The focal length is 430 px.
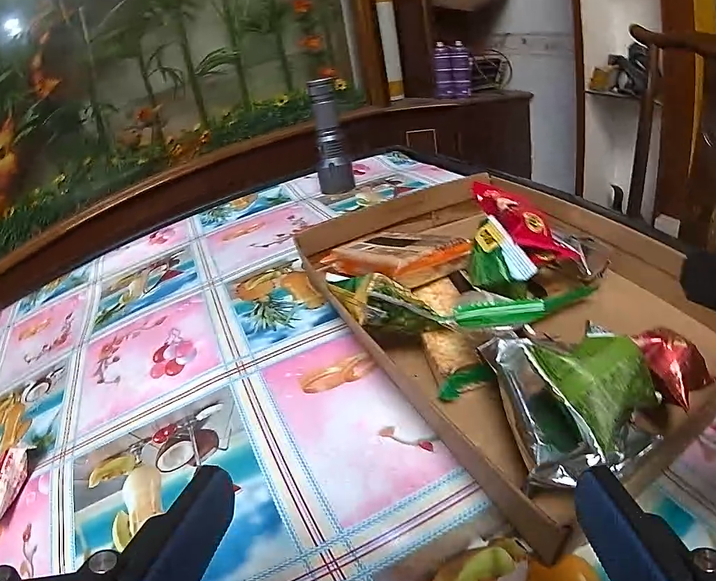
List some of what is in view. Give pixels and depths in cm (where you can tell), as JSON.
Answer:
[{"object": "shallow cardboard box", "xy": [480, 455], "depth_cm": 14.1}, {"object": "planted glass display", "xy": [57, 51]}, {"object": "grey flashlight", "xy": [331, 138], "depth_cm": 52.2}]

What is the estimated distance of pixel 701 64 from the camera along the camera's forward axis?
78.3cm

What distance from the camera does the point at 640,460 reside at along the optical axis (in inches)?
4.89

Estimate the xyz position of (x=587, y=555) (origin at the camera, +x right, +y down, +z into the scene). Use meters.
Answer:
(0.088, 0.101, 0.125)

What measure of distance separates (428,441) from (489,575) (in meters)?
0.07

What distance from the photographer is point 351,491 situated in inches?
7.02

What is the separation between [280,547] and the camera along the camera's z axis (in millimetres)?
158

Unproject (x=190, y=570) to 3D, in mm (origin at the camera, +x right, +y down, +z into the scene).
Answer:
(-39, 60, 75)

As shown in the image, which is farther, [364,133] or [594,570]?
[364,133]

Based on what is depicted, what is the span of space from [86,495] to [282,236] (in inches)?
12.63

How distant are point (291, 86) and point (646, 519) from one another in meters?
1.50

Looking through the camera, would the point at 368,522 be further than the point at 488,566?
Yes

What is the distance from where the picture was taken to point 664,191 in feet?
3.50

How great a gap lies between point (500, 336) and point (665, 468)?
0.10 metres

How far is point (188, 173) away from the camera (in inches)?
46.27

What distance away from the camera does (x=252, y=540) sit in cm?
16.3

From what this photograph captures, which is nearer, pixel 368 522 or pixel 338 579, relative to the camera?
pixel 338 579

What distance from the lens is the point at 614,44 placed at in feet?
3.40
